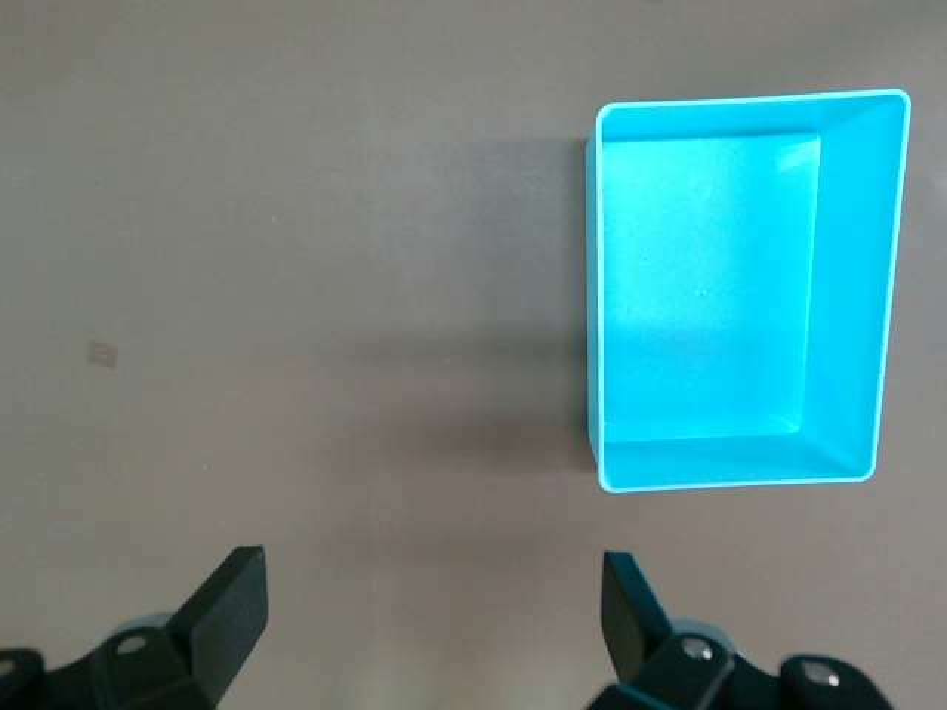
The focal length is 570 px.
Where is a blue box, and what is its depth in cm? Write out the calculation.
Location: (855, 296)
Endpoints: (747, 99), (751, 484)
Size in the image = sqrt((751 - 747)**2 + (484 - 99)**2) = 385 px
Physical size ~ 32.1 cm
Depth = focal length * physical size / size in the image = 570 * 32.1 / 385 = 47.5 cm
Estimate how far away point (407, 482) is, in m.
0.61
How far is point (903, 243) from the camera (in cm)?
55.3
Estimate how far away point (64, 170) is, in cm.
54.7
